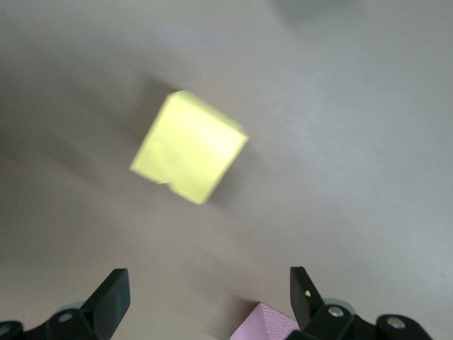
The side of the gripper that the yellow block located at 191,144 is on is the left.
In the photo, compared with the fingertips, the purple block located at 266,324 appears lower.
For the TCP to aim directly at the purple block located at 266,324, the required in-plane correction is 2 inches right and 4 inches down.
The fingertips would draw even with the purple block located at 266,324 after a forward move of 4 inches.
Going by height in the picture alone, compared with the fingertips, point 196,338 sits lower.
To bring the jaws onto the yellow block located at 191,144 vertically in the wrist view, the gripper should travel 3 inches up.
